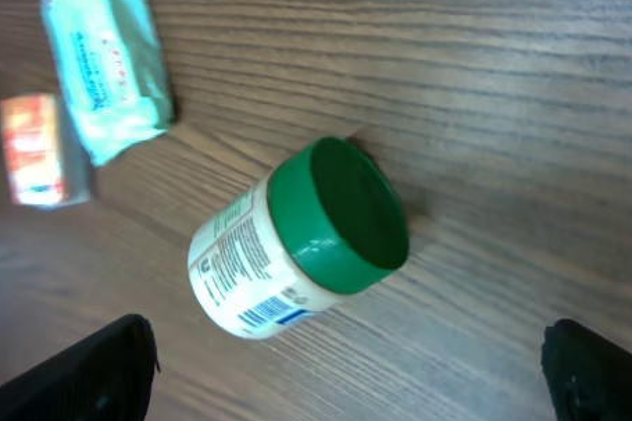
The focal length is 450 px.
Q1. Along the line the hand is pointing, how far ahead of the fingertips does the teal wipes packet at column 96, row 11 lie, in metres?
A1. 0.198 m

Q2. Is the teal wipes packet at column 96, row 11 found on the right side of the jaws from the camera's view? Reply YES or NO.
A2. NO

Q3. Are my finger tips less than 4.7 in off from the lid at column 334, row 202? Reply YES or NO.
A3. YES

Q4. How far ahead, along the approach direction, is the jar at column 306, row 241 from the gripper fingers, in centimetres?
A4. 6.9 cm

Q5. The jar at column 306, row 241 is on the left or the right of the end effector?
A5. Left

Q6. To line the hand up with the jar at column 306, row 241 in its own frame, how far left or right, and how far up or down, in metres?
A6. 0.018 m to the left, 0.020 m down

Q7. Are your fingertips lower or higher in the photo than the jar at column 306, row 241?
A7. Lower

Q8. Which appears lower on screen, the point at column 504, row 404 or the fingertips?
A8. The point at column 504, row 404

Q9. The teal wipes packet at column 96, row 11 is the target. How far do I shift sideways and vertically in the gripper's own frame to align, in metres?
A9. 0.148 m to the left, 0.050 m up

